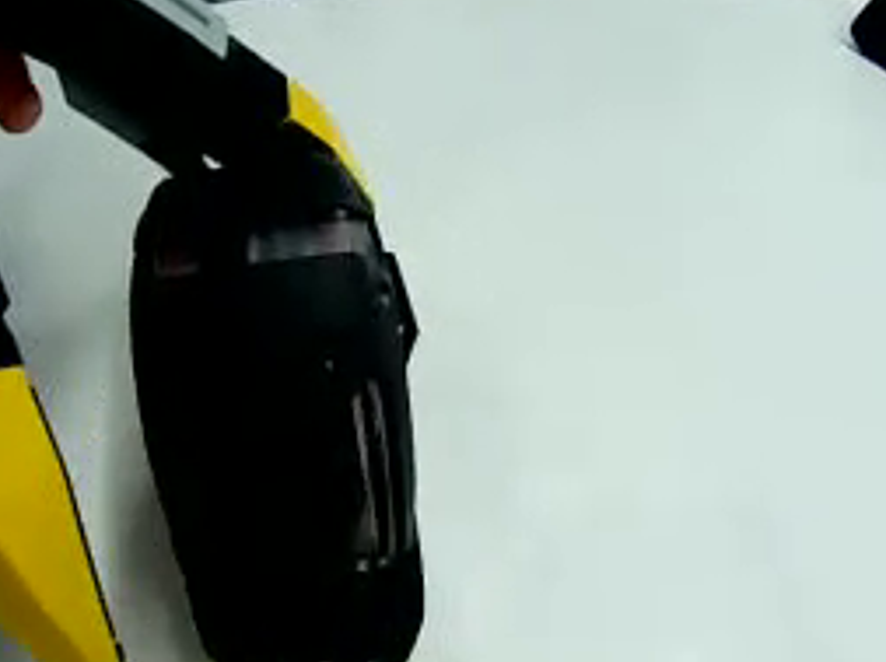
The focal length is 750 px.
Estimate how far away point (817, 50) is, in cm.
37.1
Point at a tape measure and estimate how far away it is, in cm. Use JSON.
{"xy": [281, 404], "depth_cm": 11.4}
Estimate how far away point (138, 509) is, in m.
0.181
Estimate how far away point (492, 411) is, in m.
0.196
